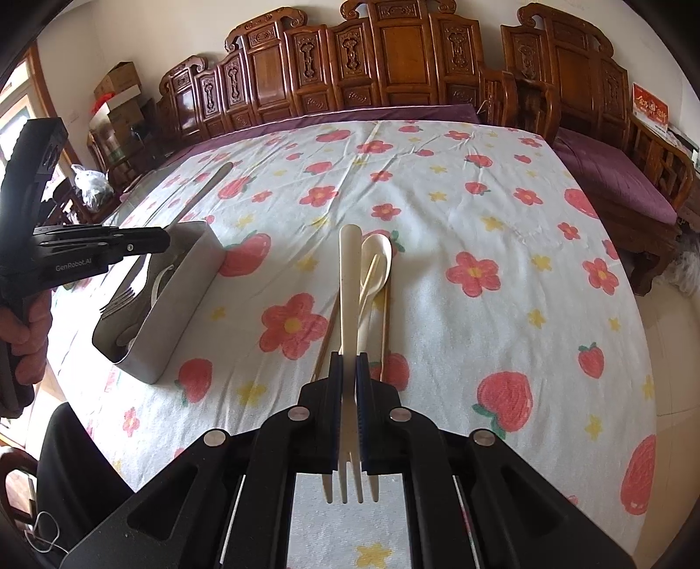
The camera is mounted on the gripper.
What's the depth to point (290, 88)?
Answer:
1048 mm.
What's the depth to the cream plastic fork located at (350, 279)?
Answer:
126 mm.
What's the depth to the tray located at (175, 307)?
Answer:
249 mm.
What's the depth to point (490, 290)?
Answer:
228 mm.
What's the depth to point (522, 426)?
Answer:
152 mm.
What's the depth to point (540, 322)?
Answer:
196 mm.
